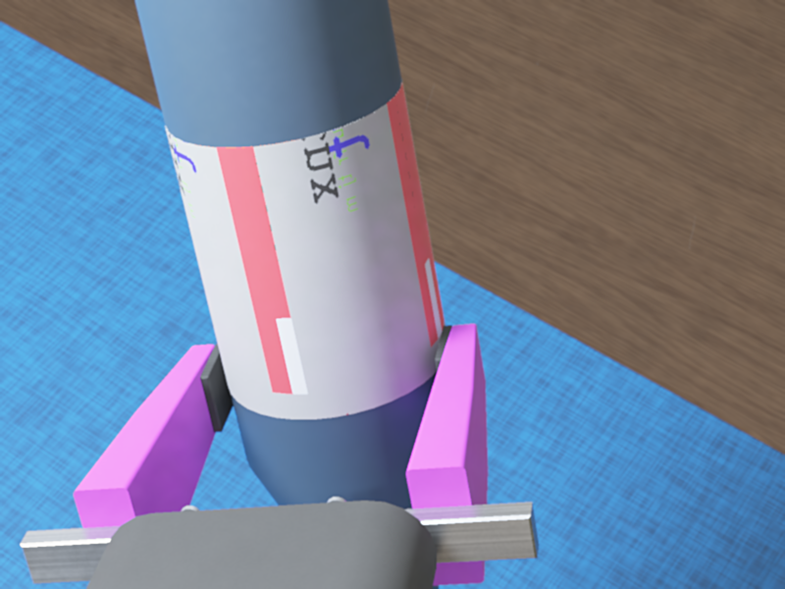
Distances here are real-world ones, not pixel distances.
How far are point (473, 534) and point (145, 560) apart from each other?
71 mm

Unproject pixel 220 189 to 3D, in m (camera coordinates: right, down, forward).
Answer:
(-0.041, -0.025, 0.418)

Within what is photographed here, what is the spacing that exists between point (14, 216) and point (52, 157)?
0.036 meters

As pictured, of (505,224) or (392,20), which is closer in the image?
(505,224)

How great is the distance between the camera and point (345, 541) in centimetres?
36.7

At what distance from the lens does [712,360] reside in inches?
65.67

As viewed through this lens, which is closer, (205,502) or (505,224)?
(205,502)

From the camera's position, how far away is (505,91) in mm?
1875

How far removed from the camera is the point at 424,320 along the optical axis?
445mm

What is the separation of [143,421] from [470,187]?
4.524 ft

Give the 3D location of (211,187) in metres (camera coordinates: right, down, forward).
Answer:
(-0.044, -0.026, 0.420)

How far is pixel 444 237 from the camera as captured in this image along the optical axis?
69.11 inches

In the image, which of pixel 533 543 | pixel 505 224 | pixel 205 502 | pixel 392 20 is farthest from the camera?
pixel 392 20

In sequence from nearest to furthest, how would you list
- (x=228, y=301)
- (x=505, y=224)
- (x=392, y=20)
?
(x=228, y=301) < (x=505, y=224) < (x=392, y=20)

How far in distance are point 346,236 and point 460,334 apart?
0.047 meters

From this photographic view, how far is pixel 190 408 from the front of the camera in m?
0.446

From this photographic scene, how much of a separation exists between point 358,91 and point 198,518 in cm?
10.7

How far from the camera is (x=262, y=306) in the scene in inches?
16.93

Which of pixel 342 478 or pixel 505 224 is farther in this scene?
pixel 505 224

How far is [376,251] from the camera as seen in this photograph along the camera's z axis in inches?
16.81

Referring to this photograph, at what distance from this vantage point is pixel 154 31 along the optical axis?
409 mm

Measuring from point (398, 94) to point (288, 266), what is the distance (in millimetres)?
50

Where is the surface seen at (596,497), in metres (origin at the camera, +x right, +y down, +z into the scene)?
(0.078, 0.077, 0.665)
